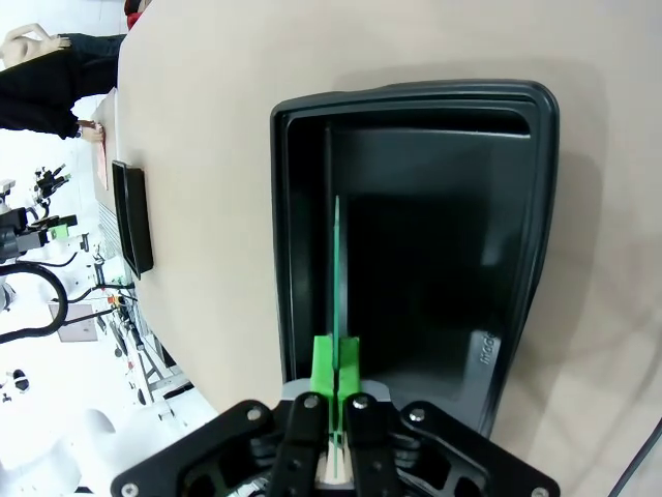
* **range the point at [246, 368] to the tray seen at [414, 93]:** 31.1 centimeters
* **the point at [275, 396] camera depth:** 32.2 centimeters
* **the tray seen at [414, 93] distance from viewpoint:** 11.9 centimeters
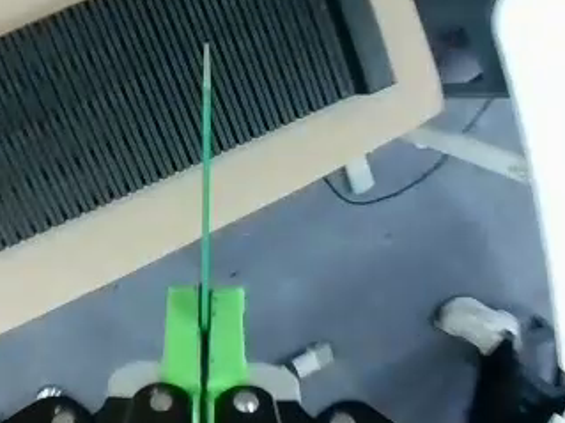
* **range the point at [427, 188] to the rack seen at [124, 110]:** 136.1 centimeters
* **the rack seen at [124, 110] camera depth:** 54.4 centimeters
* **the point at [163, 269] distance from viewpoint:** 158.4 centimeters
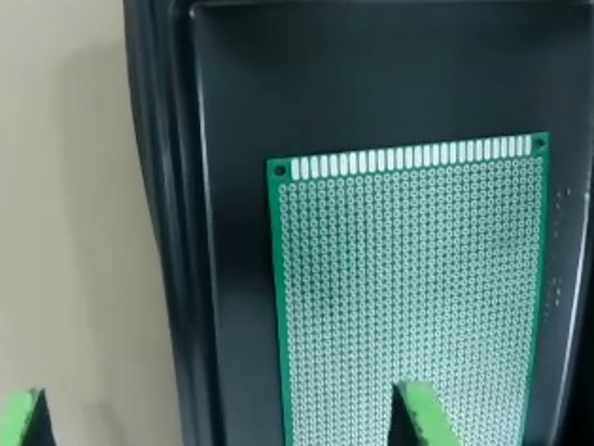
* **range the tray wall seen at [156, 206] to the BCB seen at [411, 320]:** 8.8 centimeters
* **the point at [530, 51] camera depth:** 17.3 centimeters
* **the tray wall seen at [156, 206] distance from viewpoint:** 13.9 centimeters
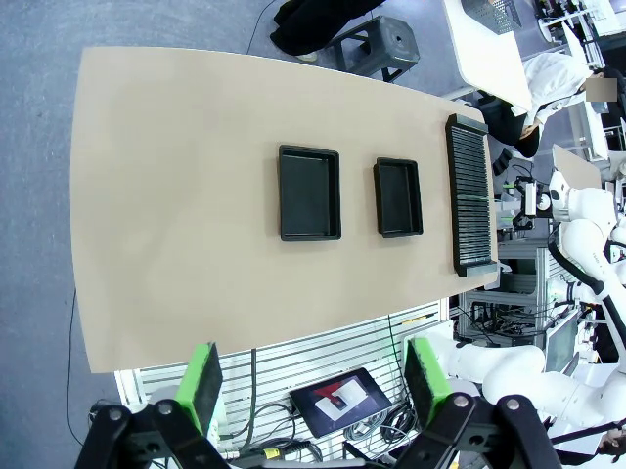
* **range the point at [295, 108] to the trays seen at [310, 191]:** 18.2 centimeters
* **the trays seen at [310, 191] camera depth:** 73.1 centimeters
* **the point at [542, 66] distance from viewpoint:** 187.0 centimeters
